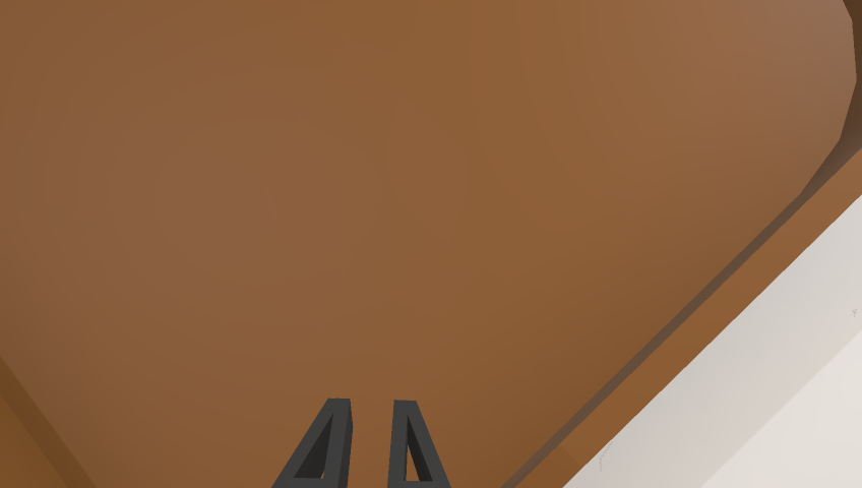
Is the gap between the fingertips and the tray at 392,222 smaller than 7 centimeters?
Nope.
How far ahead of your fingertips is the spot at 381,453, counting only the way the gripper faces (cm)?
About 3.7 centimeters along the axis.
how far till the fingertips are even with the spot at 675,225
[cm]
About 8.1 centimeters, forward only.
In the left-right direction, how far is the spot at 675,225 from the fingers (cm)?
7.7 centimeters to the right or so.
How far must I translate sideways so my jaws align with the spot at 749,231 (cm)?
9.7 centimeters to the right or so.
What's the distance from my viewpoint to the spot at 749,231 (cm)?
It's 20.2 centimeters away.
